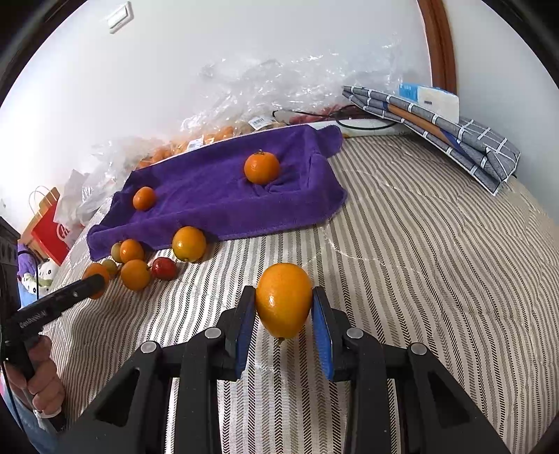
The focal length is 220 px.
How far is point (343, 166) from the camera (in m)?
0.265
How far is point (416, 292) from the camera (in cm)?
12.7
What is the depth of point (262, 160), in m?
0.236
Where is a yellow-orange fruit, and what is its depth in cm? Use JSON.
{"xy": [283, 300], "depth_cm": 10.1}
